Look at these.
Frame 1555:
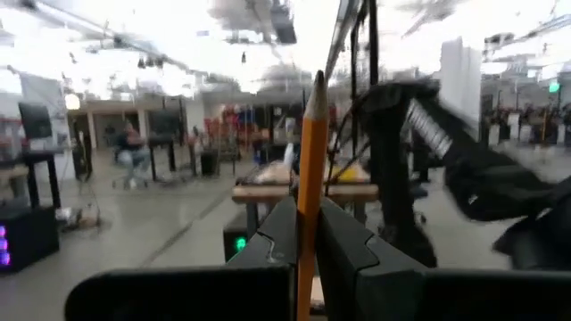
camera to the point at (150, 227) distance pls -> 328 centimeters
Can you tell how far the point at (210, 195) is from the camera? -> 440 centimeters
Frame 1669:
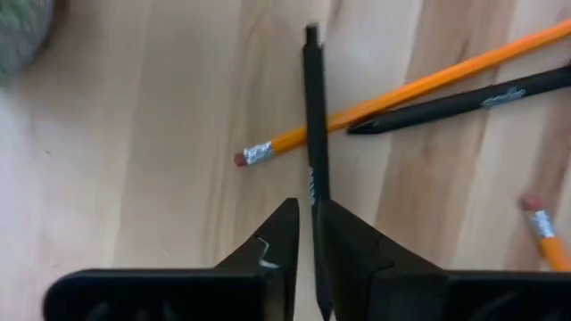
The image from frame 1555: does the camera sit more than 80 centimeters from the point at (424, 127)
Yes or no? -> no
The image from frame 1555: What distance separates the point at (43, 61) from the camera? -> 393 centimeters
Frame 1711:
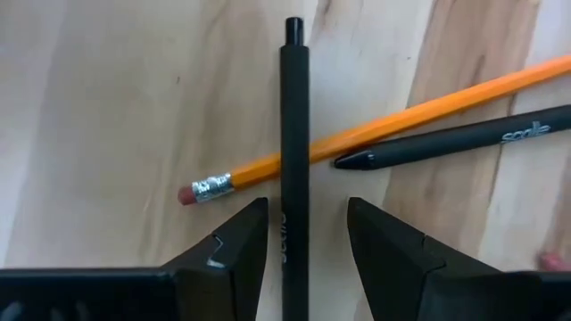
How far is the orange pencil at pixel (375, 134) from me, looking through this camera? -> 11 centimeters
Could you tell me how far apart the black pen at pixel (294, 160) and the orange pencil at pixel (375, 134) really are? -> 3 centimeters
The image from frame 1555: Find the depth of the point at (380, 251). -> 7 centimeters
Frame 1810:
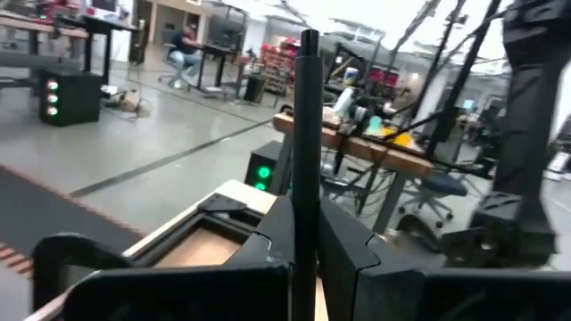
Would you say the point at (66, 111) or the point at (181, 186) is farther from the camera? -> the point at (66, 111)
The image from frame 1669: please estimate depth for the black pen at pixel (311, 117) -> 14 centimeters
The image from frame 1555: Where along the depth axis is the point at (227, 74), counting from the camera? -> 503 centimeters
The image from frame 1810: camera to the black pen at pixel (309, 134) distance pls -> 10 centimeters
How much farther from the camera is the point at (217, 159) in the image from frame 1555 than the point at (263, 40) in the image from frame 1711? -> 514 centimeters
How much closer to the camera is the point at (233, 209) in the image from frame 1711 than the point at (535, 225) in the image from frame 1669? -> 4 centimeters
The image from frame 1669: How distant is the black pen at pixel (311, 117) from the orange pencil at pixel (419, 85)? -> 5 centimeters
